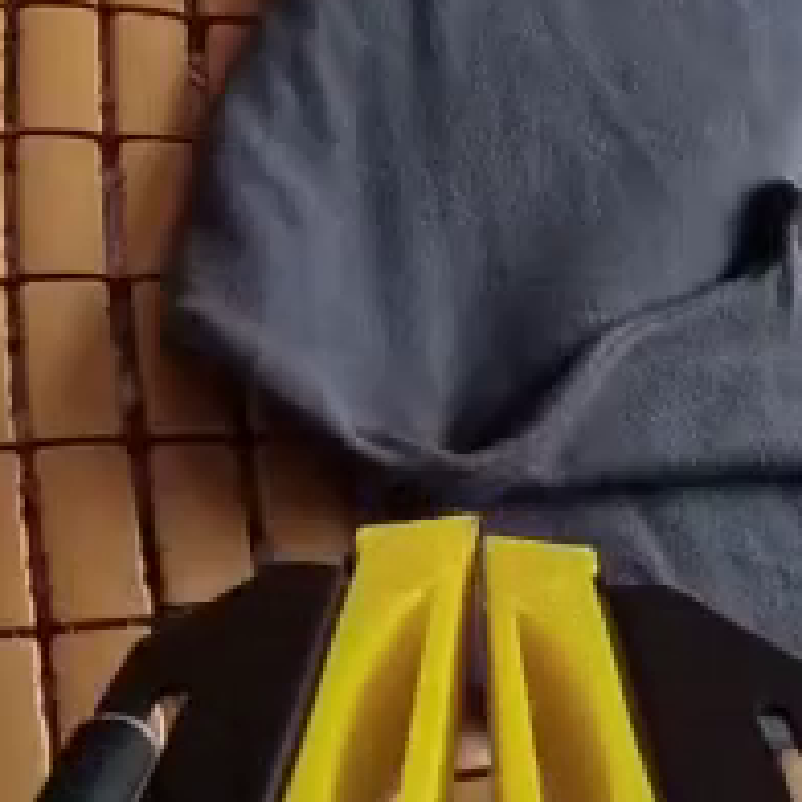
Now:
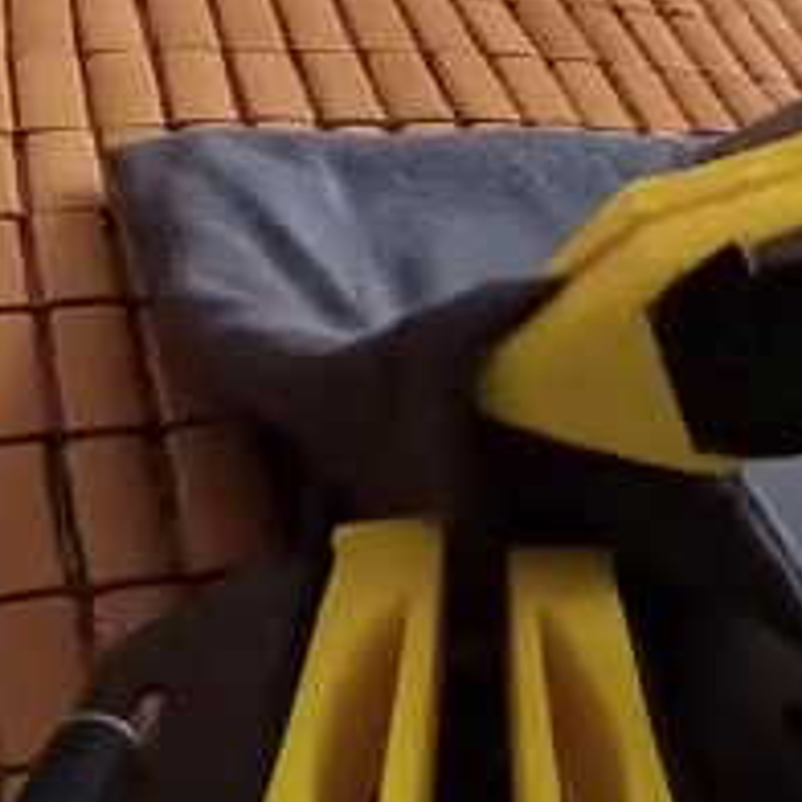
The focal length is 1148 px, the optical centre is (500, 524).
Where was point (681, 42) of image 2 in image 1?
out of view
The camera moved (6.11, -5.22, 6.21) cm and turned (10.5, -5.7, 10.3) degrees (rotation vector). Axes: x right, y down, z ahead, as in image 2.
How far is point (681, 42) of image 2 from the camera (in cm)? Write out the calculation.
Match in image 1: out of view, so can't triangulate
Depth ≈ 48.9 cm
